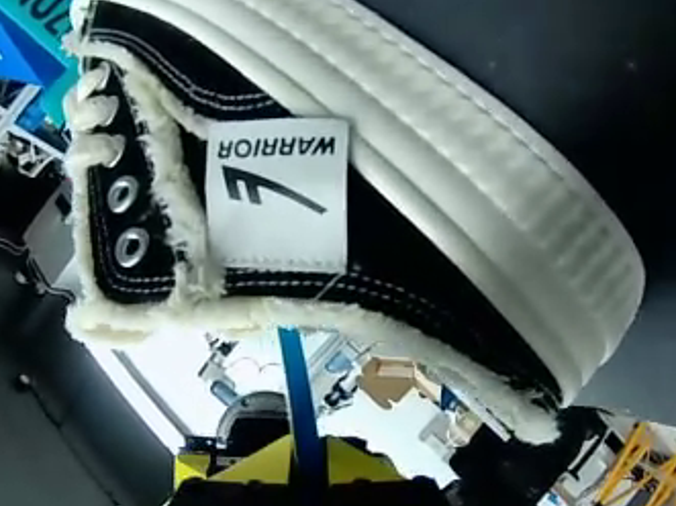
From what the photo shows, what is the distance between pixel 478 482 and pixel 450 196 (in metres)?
2.038

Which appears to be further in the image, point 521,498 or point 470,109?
point 521,498

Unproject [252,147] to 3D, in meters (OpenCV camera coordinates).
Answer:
(-0.020, -0.026, 0.101)

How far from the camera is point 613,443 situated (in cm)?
245.0

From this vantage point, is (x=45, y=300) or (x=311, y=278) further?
(x=45, y=300)

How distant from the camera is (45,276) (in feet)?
9.791

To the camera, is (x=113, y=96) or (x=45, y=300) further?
(x=45, y=300)

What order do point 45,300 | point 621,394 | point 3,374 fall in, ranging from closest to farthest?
point 621,394, point 3,374, point 45,300

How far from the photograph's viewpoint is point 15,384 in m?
2.387

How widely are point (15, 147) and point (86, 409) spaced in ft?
6.574

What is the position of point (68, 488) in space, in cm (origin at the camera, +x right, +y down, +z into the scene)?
(-181.9, 161.2, 218.2)

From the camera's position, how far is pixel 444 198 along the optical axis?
93 millimetres

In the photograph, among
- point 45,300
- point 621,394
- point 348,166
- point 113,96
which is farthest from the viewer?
point 45,300

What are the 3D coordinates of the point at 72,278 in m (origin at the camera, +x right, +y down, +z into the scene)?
(-2.182, 0.193, 3.056)

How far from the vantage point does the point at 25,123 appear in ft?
7.087

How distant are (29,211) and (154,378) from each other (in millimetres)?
1852

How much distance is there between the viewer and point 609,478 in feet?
7.163

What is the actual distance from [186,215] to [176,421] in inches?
121.36

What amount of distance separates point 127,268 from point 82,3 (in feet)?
0.388

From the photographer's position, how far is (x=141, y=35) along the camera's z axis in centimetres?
11.8

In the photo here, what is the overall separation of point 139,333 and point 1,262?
3859 mm

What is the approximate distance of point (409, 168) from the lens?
0.095 meters

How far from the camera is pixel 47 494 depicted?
197.6 centimetres
